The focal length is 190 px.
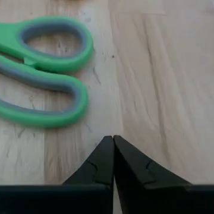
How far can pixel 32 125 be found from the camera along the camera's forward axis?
10.2 centimetres

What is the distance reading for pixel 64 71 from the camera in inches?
4.74

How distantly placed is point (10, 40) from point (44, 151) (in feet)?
0.23

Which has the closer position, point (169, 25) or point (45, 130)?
point (45, 130)

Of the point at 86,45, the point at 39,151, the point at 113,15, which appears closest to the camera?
the point at 39,151

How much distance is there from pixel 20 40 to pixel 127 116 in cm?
8.2

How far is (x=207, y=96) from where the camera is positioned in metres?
0.14

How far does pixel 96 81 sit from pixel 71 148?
46 millimetres

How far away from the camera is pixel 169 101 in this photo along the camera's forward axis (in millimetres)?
131

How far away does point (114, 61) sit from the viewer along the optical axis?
13.5 centimetres

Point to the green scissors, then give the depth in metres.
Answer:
(13, 71), 0.108 metres

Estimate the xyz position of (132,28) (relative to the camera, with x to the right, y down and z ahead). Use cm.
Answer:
(1.9, -5.9, 14.8)

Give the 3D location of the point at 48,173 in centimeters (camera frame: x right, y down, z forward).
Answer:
(-3.1, 3.5, 9.9)

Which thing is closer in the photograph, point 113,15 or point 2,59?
point 2,59

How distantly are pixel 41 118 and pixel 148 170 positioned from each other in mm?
61

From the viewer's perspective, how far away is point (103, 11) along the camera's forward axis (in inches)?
5.86

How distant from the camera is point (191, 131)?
127 millimetres

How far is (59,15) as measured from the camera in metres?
0.14
